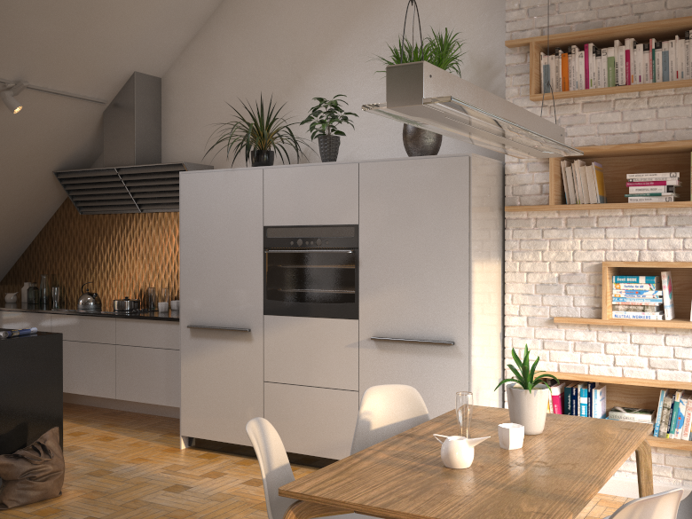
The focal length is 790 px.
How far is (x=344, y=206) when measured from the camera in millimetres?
4969

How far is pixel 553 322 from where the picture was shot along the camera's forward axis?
4.79 metres

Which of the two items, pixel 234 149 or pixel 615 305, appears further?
pixel 234 149

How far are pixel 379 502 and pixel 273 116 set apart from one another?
4.50 m

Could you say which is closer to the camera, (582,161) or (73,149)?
(582,161)

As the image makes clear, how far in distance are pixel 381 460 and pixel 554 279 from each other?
255cm

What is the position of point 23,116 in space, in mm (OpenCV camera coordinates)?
(-2542, -1127, 6265)

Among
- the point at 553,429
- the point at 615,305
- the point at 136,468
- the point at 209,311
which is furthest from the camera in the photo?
the point at 209,311

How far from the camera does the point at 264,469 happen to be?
2808 millimetres

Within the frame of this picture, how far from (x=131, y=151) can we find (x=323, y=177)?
89.9 inches

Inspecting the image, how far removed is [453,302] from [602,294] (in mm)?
873

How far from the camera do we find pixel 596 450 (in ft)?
8.80

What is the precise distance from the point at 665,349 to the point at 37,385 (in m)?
3.73

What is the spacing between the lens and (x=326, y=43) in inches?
235

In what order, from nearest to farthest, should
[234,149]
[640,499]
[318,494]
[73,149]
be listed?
1. [640,499]
2. [318,494]
3. [234,149]
4. [73,149]

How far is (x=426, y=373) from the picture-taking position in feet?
15.4

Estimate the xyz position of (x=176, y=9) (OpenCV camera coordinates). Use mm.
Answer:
(-1343, -1980, 6249)

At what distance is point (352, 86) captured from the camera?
584 centimetres

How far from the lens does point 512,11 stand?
16.1 ft

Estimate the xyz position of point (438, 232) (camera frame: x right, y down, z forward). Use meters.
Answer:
(0.55, -0.16, 4.64)

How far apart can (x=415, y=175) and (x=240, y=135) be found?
168cm

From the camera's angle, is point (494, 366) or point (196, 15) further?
point (196, 15)

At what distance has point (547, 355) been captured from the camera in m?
4.81
